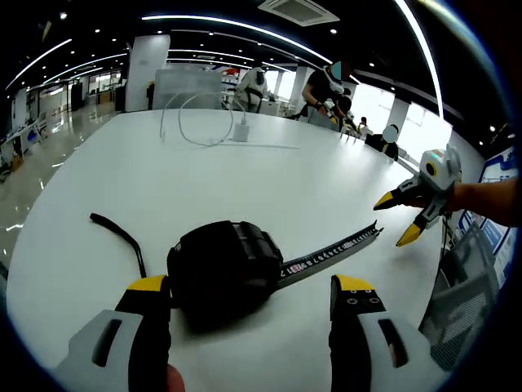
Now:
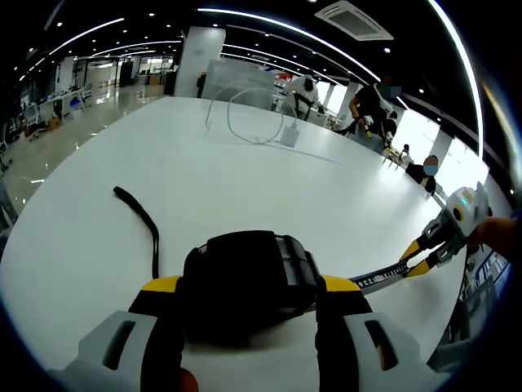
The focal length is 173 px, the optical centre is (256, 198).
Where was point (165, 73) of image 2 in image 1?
[115, 88]
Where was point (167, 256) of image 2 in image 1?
[151, 265]
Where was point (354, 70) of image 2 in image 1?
[302, 55]
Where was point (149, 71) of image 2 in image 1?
[99, 89]
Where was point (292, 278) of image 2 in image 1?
[251, 253]
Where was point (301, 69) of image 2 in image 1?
[248, 62]
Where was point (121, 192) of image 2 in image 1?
[97, 217]
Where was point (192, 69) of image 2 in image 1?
[139, 80]
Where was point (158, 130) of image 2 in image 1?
[117, 150]
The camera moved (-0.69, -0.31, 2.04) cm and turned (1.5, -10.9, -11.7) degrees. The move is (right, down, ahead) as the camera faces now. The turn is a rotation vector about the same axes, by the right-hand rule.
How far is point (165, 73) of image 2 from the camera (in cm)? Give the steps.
Match in image 1: (115, 88)
Lens distortion: too large to triangulate
Depth ≈ 373.1 cm
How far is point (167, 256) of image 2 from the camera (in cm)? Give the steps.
Match in image 1: (151, 265)
Lens distortion: too large to triangulate
Depth ≈ 14.7 cm
